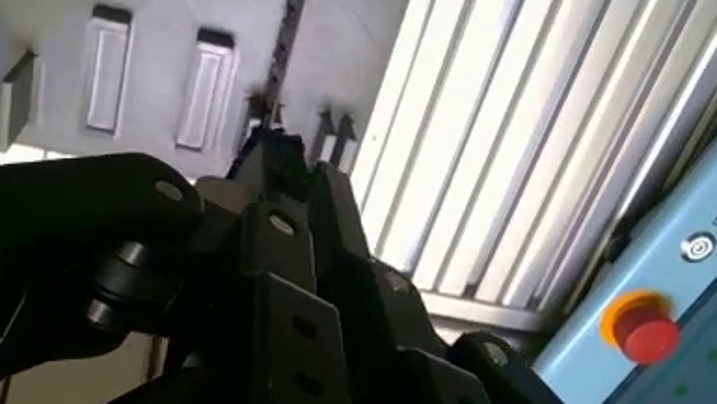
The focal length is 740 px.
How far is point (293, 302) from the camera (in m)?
0.094
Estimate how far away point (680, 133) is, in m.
0.375
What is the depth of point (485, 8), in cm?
34.0
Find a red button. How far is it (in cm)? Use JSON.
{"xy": [647, 330], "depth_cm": 36.4}
